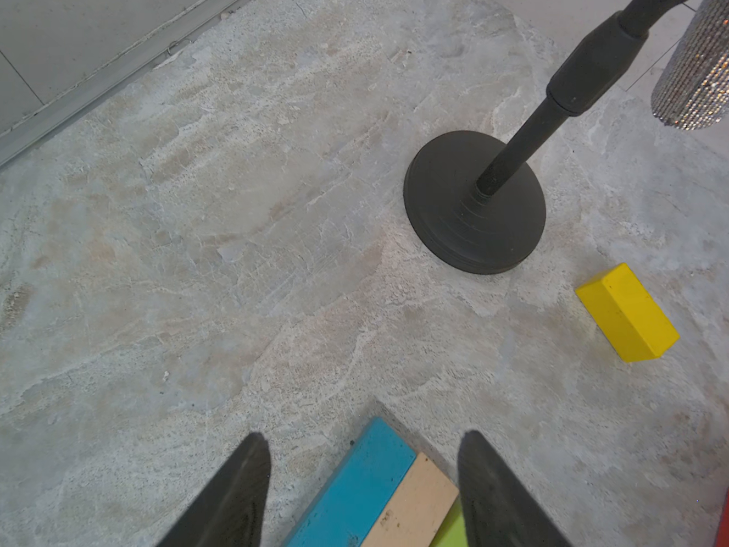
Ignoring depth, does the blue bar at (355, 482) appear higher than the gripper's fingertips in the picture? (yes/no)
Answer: no
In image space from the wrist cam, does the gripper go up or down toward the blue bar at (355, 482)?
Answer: down
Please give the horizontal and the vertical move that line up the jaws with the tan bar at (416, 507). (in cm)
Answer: right 2.7 / down 12.1
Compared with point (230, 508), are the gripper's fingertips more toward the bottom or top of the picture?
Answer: top
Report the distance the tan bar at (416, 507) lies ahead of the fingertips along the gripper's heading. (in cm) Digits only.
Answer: 5.1
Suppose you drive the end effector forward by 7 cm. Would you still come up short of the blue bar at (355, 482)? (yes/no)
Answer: no
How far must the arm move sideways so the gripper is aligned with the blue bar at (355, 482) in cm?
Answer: left 0.6
